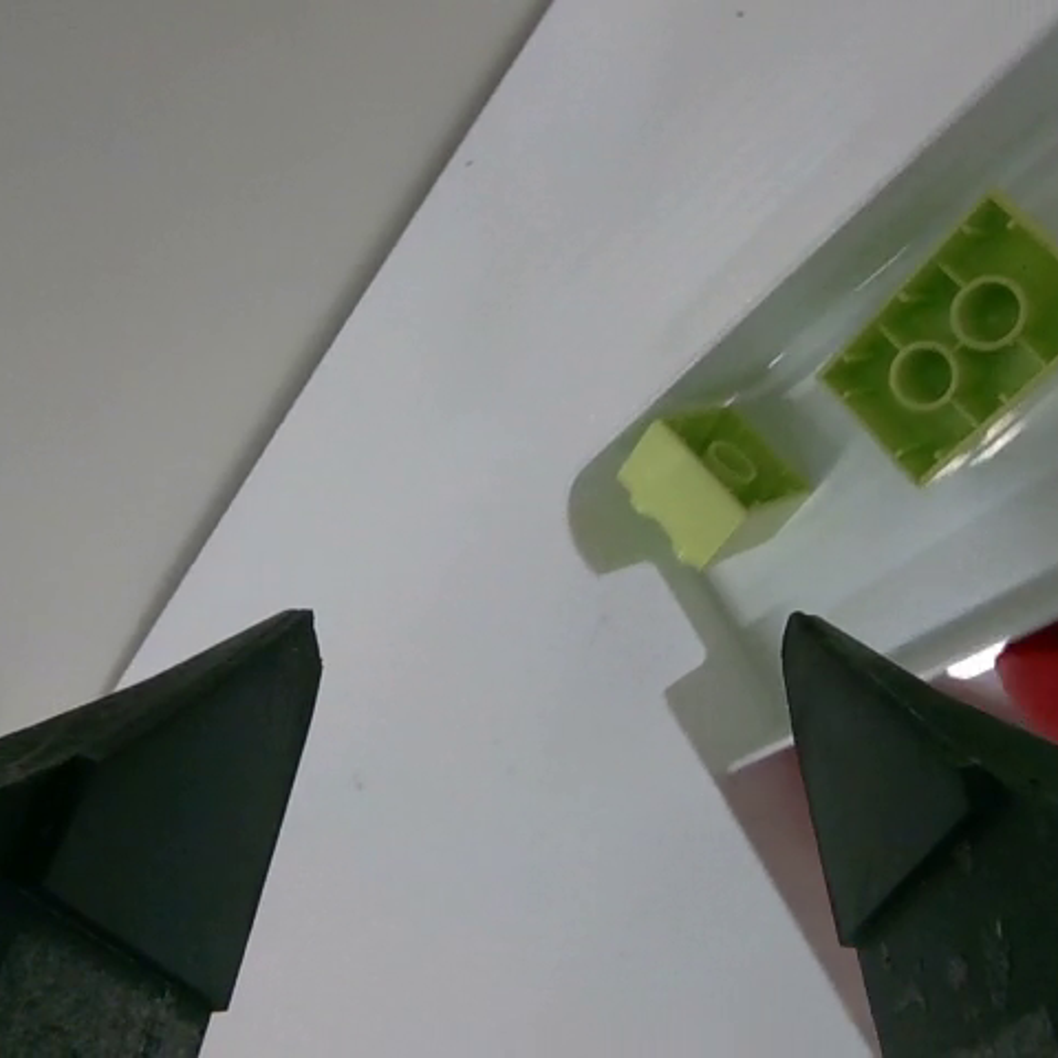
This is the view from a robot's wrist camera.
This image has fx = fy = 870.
Q: teleop here, will the green brick @ 995,309 fit between the pads at 0.041 m open?
[a] Yes
[b] No
A: [a] Yes
Q: depth of the green brick @ 995,309
[a] 0.093 m
[b] 0.156 m
[c] 0.261 m
[d] 0.437 m
A: [b] 0.156 m
